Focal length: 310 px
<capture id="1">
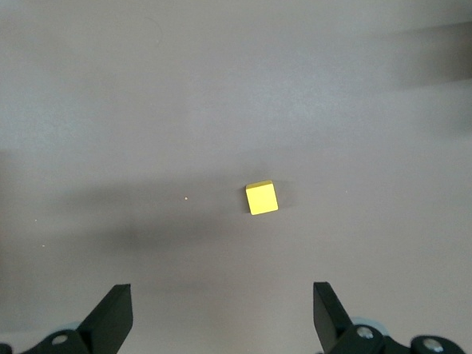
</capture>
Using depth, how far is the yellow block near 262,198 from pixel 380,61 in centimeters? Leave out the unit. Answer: 32.8
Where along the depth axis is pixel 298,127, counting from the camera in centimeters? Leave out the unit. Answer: 57.6
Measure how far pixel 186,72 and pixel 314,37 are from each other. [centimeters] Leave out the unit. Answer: 24.3
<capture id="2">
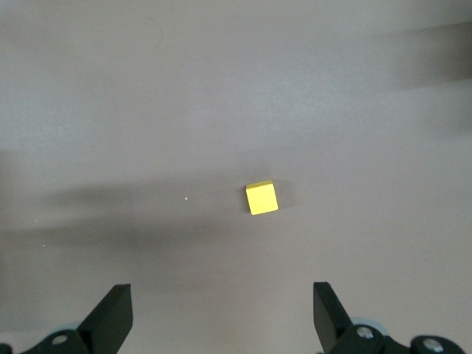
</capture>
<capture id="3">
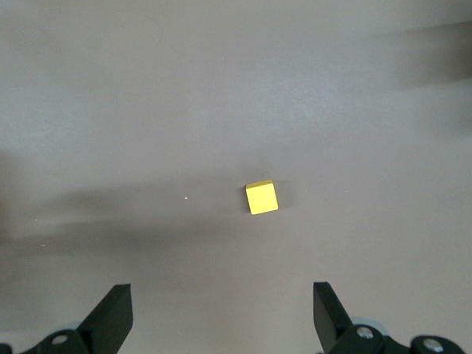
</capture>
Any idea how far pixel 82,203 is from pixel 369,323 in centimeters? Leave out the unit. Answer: 63.0
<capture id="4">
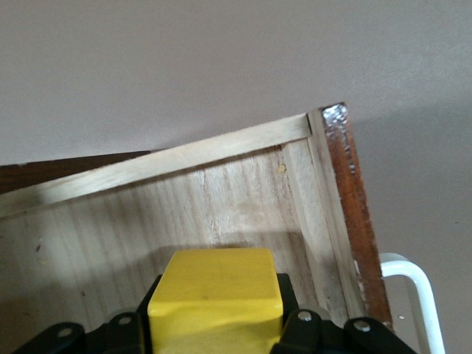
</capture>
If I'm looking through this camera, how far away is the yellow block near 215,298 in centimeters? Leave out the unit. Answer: 11.3
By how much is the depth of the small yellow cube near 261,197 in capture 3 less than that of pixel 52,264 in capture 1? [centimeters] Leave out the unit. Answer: 9.5
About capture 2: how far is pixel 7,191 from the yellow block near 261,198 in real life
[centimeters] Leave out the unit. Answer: 51.3
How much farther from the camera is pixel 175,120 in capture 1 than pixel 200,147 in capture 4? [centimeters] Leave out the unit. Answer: 45.4
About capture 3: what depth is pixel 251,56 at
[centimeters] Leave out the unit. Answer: 56.3
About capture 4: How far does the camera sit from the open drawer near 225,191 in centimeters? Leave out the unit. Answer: 16.1
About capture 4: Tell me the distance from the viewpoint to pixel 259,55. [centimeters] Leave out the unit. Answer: 28.2
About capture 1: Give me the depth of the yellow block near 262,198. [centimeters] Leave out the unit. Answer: 55.2
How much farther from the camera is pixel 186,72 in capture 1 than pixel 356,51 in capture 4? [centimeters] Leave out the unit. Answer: 30.3
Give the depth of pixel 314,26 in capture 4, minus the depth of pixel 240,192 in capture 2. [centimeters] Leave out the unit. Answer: -32.8
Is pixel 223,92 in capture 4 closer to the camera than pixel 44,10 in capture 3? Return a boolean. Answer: true
